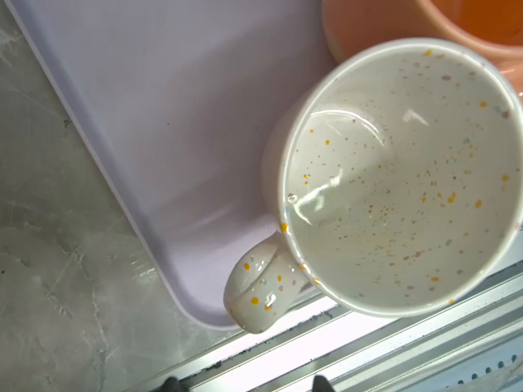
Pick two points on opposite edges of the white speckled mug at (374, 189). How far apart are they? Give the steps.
Actual size ≈ 8.6 cm
Opposite edges: (359, 53), (388, 316)
Apparent size = √((388 - 359)² + (316 - 53)²) = 265 px
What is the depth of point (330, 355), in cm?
22.8
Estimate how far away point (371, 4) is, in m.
0.118
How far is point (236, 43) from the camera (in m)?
0.186
